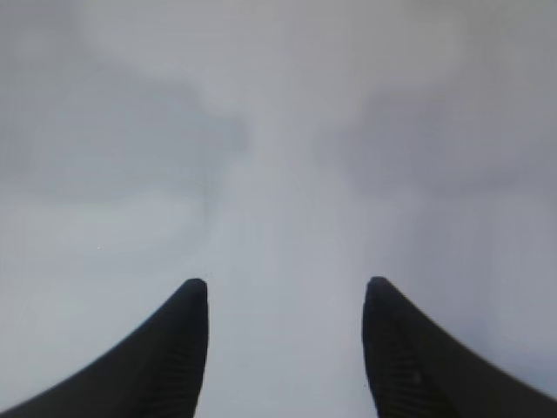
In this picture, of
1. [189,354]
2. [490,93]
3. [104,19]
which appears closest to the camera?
[189,354]

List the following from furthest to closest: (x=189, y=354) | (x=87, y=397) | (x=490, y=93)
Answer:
(x=490, y=93)
(x=189, y=354)
(x=87, y=397)

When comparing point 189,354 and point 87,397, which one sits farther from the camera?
point 189,354

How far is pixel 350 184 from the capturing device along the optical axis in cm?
25.0

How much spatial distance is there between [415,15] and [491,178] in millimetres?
106

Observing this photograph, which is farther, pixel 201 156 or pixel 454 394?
pixel 201 156

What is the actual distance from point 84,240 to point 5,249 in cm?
4.0

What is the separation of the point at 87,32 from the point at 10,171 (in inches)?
3.27

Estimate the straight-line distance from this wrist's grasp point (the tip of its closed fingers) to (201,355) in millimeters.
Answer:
26

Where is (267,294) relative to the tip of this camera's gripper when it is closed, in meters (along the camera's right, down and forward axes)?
(-0.009, 0.026, 0.128)

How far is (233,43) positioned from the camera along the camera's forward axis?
9.29 inches

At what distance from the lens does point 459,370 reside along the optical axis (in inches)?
2.94

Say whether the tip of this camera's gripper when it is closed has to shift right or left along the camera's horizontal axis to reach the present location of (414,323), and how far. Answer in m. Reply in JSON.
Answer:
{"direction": "right", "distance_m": 0.027}

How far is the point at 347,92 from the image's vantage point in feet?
0.806

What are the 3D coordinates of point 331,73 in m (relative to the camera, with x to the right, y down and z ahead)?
(0.030, -0.069, 0.244)

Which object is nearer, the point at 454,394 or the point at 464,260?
the point at 454,394

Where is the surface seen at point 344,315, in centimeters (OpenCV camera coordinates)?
(3.9, 7.2, 25.4)

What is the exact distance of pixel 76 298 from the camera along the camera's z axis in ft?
0.777

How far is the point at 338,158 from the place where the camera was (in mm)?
248

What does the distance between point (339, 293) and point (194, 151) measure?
4.64 inches

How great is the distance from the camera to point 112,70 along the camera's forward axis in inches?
9.05

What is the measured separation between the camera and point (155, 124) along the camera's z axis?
0.235m

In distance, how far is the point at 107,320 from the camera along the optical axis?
0.785ft

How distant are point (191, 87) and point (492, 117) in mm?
176

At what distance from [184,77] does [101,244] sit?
0.102 m

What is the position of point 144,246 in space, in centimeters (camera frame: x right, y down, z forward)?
(-7.4, 2.9, 23.9)

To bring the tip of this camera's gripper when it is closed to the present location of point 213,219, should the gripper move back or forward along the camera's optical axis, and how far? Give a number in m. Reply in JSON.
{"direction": "forward", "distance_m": 0.122}
